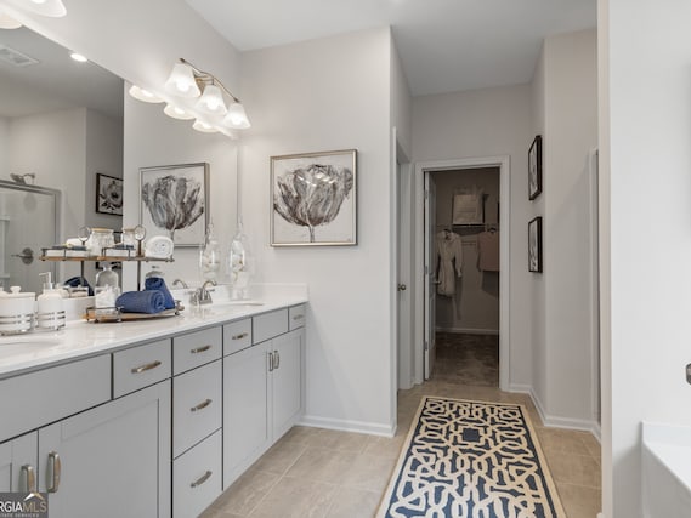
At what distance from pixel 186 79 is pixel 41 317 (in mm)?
1518

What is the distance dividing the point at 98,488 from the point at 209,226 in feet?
5.63

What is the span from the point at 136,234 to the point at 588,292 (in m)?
2.89

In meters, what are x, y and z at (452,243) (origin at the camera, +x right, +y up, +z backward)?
(1.61, 0.24, -5.56)

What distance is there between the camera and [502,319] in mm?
3317

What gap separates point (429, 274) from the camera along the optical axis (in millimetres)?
3697

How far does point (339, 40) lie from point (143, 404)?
2.53m

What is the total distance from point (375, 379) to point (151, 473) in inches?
57.2

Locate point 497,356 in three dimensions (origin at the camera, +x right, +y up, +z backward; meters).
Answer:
(1.86, -1.19, -4.50)

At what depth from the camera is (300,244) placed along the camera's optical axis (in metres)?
2.67

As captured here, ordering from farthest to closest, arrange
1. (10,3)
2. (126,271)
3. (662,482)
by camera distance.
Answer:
(126,271)
(10,3)
(662,482)

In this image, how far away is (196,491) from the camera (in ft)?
5.32

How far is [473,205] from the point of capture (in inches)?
220

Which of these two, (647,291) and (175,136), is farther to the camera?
(175,136)

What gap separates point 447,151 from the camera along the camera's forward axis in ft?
11.5

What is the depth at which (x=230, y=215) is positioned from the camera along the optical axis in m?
2.77

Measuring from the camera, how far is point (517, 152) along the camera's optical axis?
331cm

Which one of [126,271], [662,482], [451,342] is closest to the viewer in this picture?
[662,482]

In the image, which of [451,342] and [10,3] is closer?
[10,3]

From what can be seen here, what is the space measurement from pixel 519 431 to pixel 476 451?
0.49m

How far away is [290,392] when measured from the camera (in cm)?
246

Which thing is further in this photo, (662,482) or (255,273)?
(255,273)

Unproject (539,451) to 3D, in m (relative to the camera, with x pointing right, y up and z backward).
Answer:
(1.17, -1.16, -2.21)
